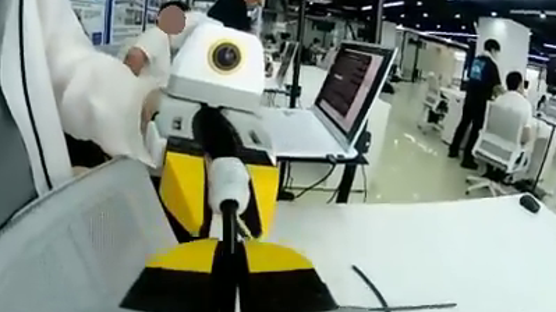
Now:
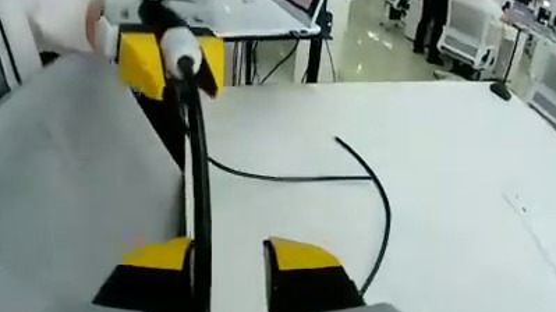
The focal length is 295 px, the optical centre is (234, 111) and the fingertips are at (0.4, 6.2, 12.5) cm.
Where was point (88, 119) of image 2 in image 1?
[117, 233]
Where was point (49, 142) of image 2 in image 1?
[74, 251]
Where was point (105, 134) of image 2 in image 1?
[132, 251]
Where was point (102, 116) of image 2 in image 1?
[132, 232]
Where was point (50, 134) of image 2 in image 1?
[76, 244]
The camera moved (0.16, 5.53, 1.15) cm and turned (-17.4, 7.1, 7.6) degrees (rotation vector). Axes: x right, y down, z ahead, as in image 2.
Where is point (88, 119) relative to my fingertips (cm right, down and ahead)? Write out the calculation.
Same point in image 1: (117, 233)
Lens distortion: too large to triangulate
Depth by eye ≈ 28.8 cm
Right of the camera ≈ -15.7 cm
Down from the camera ≈ 0.8 cm
Offset = (right, down, depth) − fingertips = (-15.7, 0.8, 28.8) − (0.4, 6.2, 12.5) = (-16.1, -5.4, 16.3) cm
Between the fingers? no
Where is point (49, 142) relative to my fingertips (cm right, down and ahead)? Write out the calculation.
Same point in image 1: (74, 251)
Lens distortion: too large to triangulate
Depth by eye ≈ 22.6 cm
Right of the camera ≈ -16.7 cm
Down from the camera ≈ 2.8 cm
Offset = (right, down, depth) − fingertips = (-16.7, 2.8, 22.6) − (0.4, 6.2, 12.5) = (-17.1, -3.4, 10.1) cm
Between the fingers? no
